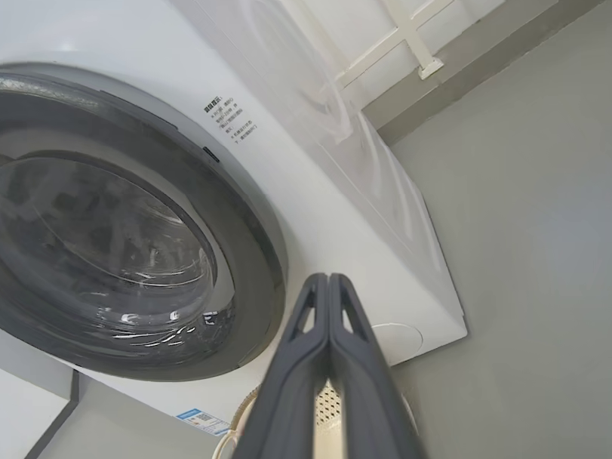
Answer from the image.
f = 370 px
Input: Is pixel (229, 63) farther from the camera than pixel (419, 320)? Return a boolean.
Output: false
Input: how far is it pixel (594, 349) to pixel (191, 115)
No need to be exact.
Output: The actual distance between pixel (594, 349) and pixel (191, 115) is close to 519 mm.
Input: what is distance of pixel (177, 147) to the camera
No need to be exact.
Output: From the look of it, pixel (177, 147) is 325 mm from the camera.
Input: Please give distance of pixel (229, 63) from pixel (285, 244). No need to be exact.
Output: A straight line from pixel (229, 63) to pixel (285, 244) would be 205 mm long.
